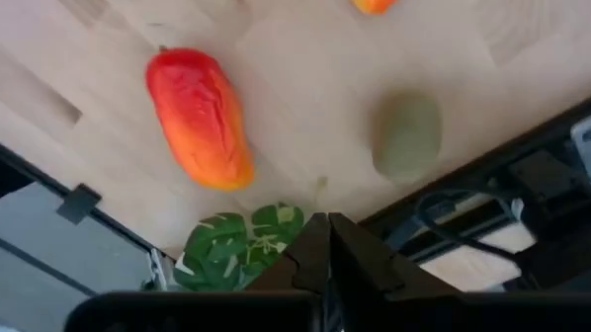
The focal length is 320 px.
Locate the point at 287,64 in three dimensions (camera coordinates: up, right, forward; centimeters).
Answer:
(7.7, -0.6, 24.2)

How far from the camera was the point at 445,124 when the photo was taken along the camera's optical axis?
0.876 feet

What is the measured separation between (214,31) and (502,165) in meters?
0.258

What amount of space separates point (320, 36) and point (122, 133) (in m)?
0.190

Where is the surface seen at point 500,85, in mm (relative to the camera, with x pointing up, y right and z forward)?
(63, 160, 247)

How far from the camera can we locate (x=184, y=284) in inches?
11.00

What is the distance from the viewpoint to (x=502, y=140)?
274 millimetres

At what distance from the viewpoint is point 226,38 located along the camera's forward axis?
0.763 ft

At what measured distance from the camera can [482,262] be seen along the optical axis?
362 mm

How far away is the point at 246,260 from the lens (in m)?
0.275

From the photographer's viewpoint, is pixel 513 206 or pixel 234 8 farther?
pixel 513 206

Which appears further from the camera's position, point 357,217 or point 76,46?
point 357,217

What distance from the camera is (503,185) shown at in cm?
27.5

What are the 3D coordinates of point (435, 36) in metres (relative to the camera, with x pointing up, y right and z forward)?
(0.093, 0.101, 0.228)

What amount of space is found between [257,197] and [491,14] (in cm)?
24.1

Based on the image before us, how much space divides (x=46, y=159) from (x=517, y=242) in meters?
0.487

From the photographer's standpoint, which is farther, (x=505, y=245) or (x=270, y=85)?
(x=505, y=245)

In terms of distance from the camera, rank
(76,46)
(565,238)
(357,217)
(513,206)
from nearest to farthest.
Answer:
1. (565,238)
2. (76,46)
3. (513,206)
4. (357,217)

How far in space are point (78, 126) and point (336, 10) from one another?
23.8 centimetres

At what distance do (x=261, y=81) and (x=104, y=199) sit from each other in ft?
0.690

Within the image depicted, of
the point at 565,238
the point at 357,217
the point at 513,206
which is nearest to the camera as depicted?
the point at 565,238

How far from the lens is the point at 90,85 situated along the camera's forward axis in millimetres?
256

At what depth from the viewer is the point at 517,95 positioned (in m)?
0.251
